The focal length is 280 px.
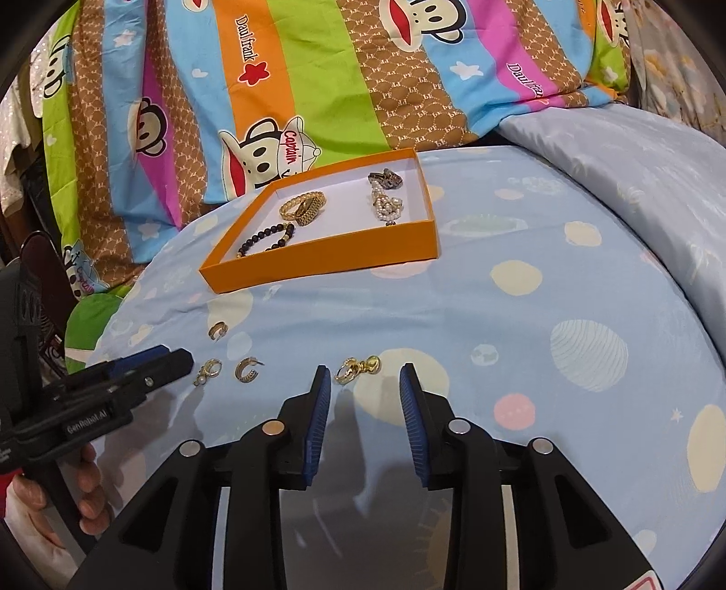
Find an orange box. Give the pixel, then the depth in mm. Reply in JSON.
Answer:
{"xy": [327, 261], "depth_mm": 207}

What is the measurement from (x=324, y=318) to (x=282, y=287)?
57 mm

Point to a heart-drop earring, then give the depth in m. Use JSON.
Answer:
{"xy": [359, 368], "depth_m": 0.150}

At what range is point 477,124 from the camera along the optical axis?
36.4cm

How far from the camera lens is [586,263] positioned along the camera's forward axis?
0.153 meters

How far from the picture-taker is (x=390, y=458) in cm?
11.2

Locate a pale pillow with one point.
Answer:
(635, 159)

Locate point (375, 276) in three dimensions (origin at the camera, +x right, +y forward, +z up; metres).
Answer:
(0.008, 0.200, 0.021)

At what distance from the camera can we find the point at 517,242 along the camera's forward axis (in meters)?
0.187

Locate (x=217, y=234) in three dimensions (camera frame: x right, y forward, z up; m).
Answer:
(-0.214, 0.360, 0.103)

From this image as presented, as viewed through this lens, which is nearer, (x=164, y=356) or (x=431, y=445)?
(x=431, y=445)

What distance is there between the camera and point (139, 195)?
486mm

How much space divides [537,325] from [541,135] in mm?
305

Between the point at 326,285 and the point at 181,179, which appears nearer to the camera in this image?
the point at 326,285

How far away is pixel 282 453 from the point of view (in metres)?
0.070

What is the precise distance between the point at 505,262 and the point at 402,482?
15.1cm

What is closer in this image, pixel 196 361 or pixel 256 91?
pixel 196 361

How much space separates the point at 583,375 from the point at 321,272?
0.622ft

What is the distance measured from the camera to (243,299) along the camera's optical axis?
0.223m

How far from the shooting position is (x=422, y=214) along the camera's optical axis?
0.245m
